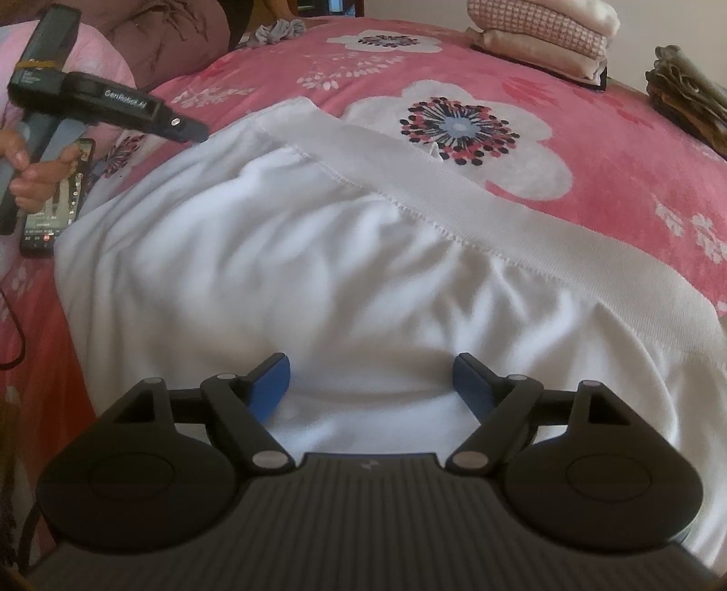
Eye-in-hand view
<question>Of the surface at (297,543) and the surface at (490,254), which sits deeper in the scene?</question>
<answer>surface at (490,254)</answer>
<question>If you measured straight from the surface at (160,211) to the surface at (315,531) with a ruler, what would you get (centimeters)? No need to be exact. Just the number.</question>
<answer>25</answer>
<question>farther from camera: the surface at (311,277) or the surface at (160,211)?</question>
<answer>surface at (160,211)</answer>
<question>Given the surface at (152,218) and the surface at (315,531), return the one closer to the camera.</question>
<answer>surface at (315,531)</answer>
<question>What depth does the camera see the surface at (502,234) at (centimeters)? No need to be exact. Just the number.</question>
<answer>20</answer>
